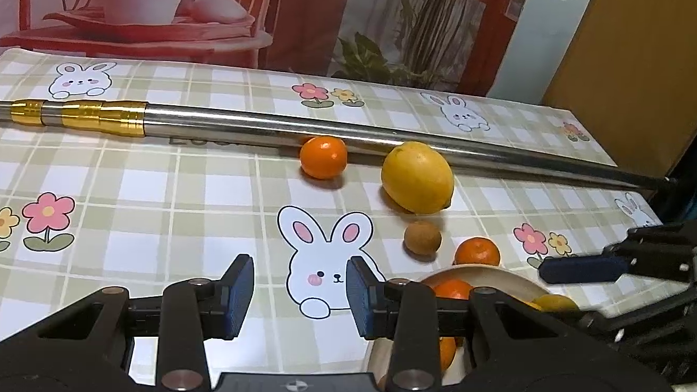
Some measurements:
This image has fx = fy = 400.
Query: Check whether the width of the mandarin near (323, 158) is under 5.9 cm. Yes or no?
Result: yes
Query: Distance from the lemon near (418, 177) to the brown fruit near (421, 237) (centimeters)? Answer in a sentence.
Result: My estimate is 4.4 cm.
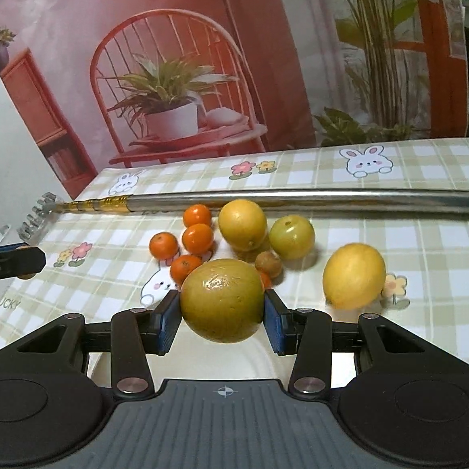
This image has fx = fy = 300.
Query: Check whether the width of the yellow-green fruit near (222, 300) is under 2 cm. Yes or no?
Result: no
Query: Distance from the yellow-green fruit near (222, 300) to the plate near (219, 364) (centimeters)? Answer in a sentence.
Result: My estimate is 16.8 cm.
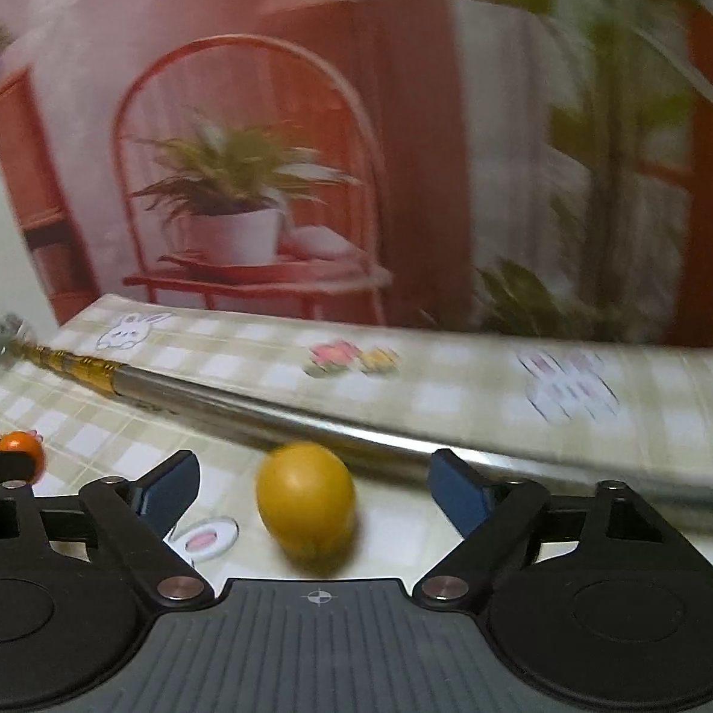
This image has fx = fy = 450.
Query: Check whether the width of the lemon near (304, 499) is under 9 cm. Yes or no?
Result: yes
